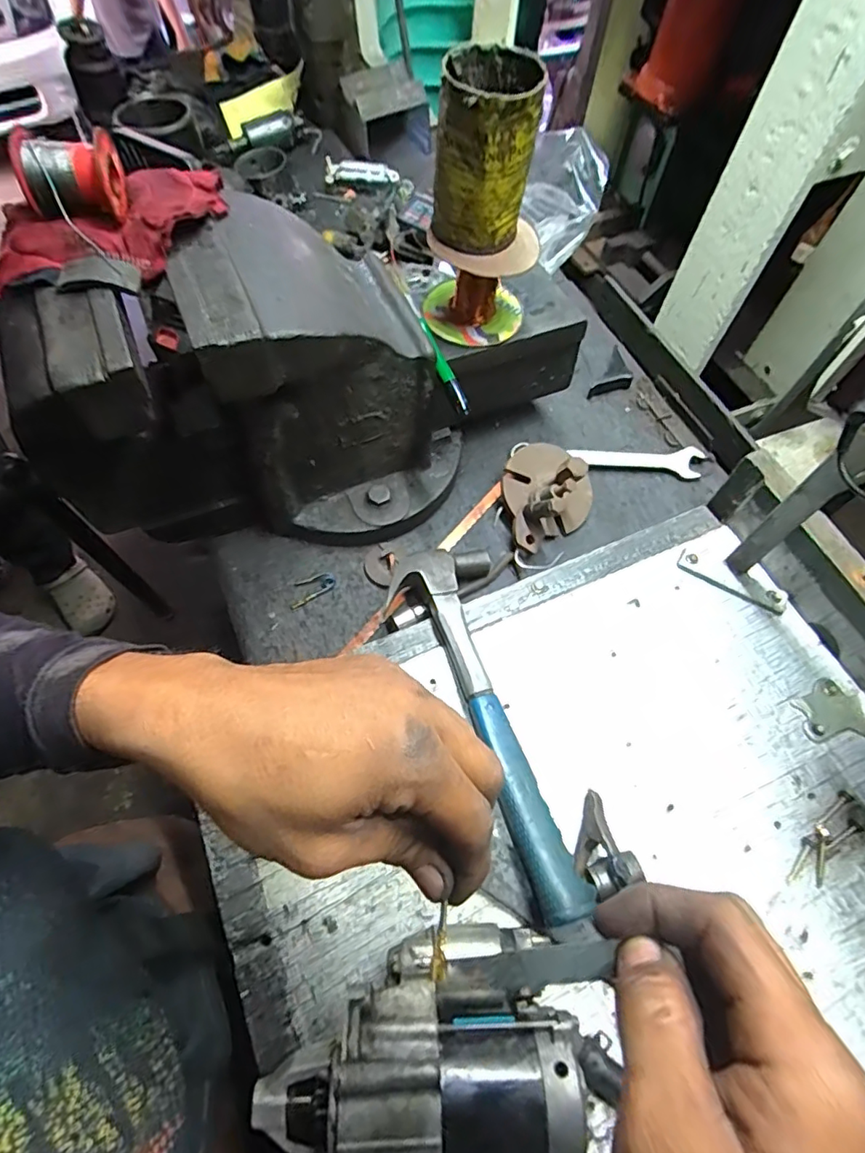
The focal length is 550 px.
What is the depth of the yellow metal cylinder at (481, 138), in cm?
44.5
